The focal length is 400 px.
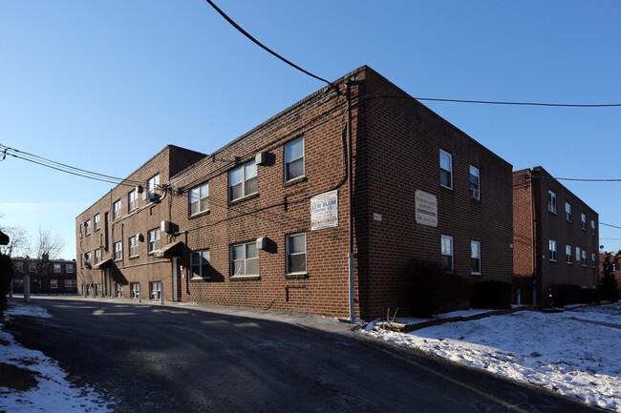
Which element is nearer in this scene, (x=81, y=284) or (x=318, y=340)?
(x=318, y=340)

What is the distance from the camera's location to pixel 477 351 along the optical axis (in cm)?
851

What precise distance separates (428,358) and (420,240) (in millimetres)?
5545

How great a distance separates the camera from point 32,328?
9.13m

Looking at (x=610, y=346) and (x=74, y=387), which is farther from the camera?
(x=610, y=346)

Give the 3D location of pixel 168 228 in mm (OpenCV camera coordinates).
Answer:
(-7516, 1164, 21250)

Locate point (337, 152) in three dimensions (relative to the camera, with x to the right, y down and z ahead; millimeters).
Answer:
(803, -1606, 11828)

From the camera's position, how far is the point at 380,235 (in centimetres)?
1120

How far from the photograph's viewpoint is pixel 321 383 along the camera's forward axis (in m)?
6.10

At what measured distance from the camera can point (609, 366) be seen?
803 cm

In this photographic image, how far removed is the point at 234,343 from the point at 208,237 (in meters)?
10.1

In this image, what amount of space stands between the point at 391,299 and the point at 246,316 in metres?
4.50

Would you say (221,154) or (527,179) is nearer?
(221,154)

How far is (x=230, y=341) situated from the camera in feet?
28.4

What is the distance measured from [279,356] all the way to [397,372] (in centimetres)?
216

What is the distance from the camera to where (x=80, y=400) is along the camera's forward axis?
201 inches

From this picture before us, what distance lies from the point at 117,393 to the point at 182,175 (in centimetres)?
1645

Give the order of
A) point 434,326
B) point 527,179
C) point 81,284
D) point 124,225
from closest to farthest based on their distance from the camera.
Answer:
point 434,326
point 527,179
point 124,225
point 81,284

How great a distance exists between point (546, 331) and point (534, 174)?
48.5 ft

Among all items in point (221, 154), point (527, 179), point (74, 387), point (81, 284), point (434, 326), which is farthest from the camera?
point (81, 284)

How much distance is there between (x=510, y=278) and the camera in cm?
1847

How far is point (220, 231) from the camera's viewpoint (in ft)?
56.3

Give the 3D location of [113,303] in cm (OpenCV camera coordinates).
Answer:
(-965, 477, 1962)
